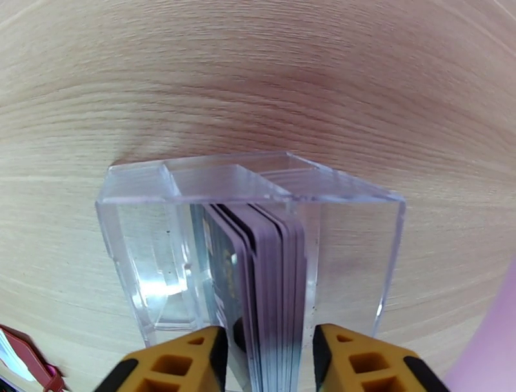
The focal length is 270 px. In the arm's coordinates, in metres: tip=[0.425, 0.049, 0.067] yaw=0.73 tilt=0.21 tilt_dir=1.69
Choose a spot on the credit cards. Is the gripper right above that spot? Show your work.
Credit cards: at (271, 277)
Where the gripper would land: (274, 337)
Gap right in the image ≈ -0.003 m
Gap up in the image ≈ 0.035 m
Image right, in the arm's axes = (cos(yaw), sin(yaw)) = (cos(0.73), sin(0.73)) = (0.745, 0.667)
Image up, in the arm's axes = (-sin(yaw), cos(yaw)) = (-0.667, 0.745)
Move = gap right × image right + gap up × image up = -0.003 × (0.745, 0.667) + 0.035 × (-0.667, 0.745) = (-0.026, 0.024) m
Goal = tip + move = (0.425, 0.049) + (-0.026, 0.024) = (0.399, 0.073) m
Length of the move = √((-0.026)² + 0.024²) = 0.035 m
Lined up (within 0.02 m)? 0.035 ≥ 0.02, so no
